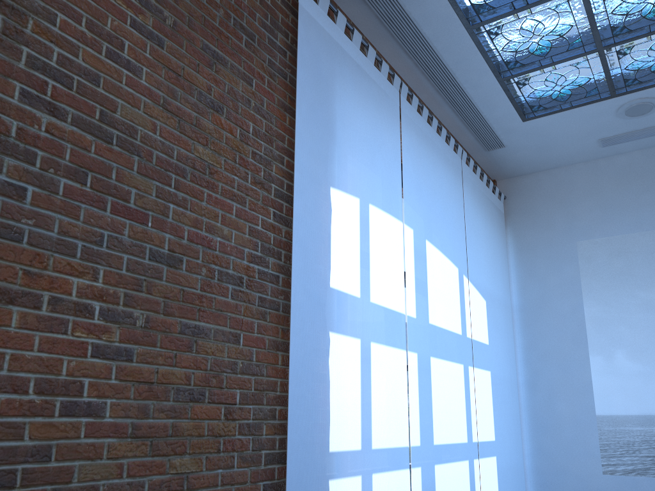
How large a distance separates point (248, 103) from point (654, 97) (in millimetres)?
3967

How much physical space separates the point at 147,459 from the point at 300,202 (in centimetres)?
149

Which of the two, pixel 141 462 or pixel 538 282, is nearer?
pixel 141 462

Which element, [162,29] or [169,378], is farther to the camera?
[162,29]

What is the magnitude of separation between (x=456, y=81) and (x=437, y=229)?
1.28m

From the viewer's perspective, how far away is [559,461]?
5.69m

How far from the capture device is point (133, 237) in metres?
2.14

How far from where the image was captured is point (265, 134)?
9.66ft

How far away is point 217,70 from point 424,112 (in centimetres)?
247

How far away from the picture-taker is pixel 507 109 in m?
5.20

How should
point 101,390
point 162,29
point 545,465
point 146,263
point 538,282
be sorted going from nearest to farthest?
1. point 101,390
2. point 146,263
3. point 162,29
4. point 545,465
5. point 538,282

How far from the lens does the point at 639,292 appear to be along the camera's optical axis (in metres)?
5.64

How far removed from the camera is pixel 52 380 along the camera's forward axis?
5.91 feet

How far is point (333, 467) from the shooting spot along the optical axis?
2919 mm

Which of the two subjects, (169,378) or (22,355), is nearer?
(22,355)

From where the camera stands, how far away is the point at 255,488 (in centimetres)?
252

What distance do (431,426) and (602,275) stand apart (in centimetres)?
300

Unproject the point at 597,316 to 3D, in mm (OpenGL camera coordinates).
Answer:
(2762, -492, -5807)

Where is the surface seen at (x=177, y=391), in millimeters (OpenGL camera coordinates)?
(-588, -484, -2221)

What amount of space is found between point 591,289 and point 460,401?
2319 mm

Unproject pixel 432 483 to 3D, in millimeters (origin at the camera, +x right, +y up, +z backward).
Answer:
(718, -1476, -3891)

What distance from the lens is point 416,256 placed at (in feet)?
13.8

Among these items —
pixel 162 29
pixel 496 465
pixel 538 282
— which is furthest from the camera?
pixel 538 282
